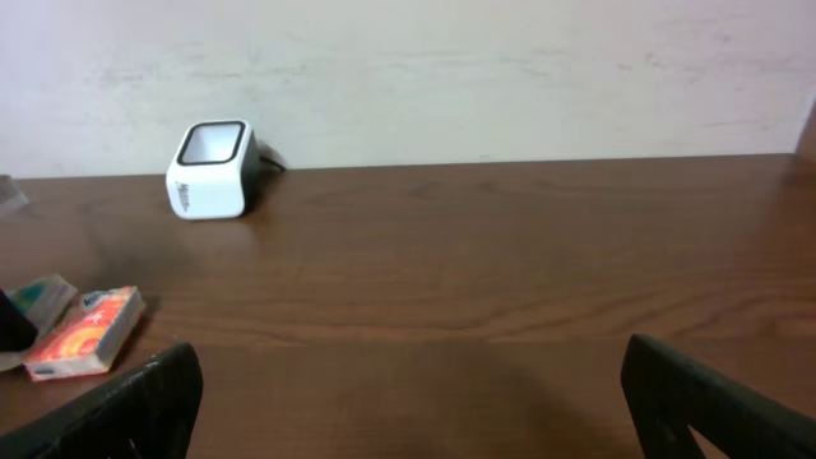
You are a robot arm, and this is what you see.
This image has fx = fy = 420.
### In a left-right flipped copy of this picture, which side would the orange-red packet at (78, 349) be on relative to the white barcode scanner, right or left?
right

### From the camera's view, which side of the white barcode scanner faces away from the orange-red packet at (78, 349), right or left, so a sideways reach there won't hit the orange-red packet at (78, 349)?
right

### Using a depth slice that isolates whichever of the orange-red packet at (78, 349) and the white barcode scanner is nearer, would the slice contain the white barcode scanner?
no

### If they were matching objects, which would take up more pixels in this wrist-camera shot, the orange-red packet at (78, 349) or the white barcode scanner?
the orange-red packet

